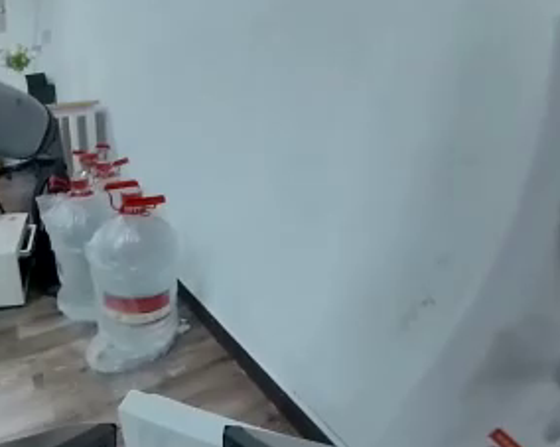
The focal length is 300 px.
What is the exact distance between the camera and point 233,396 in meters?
0.774

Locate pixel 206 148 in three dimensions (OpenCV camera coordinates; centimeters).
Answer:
(-20.7, -22.7, 88.0)

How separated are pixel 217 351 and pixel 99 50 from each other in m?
1.616

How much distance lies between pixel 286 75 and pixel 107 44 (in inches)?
46.49

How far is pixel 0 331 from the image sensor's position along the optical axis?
0.693m

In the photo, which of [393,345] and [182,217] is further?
[182,217]

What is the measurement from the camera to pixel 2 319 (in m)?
0.749

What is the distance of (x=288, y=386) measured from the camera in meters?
0.769

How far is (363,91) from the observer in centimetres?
54.5

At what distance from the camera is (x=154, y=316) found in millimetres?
784

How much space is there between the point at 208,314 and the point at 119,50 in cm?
123.4

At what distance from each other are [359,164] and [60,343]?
1001 millimetres

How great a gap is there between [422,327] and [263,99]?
0.562 meters

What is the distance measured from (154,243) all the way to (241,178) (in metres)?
0.289

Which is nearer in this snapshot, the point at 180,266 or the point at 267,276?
the point at 267,276

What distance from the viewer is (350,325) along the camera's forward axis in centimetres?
62.8

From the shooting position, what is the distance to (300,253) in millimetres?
701

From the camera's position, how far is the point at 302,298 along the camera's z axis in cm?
71.0

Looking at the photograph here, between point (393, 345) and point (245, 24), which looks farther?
point (245, 24)

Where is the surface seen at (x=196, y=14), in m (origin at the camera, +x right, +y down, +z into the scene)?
(-0.189, -0.608, 0.784)

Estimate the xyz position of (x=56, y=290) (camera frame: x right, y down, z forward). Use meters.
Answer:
(-0.933, 0.266, 1.003)

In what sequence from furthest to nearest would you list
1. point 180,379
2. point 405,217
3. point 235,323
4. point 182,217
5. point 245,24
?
point 182,217 > point 235,323 > point 180,379 > point 245,24 > point 405,217

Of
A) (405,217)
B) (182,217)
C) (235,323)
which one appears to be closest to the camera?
(405,217)
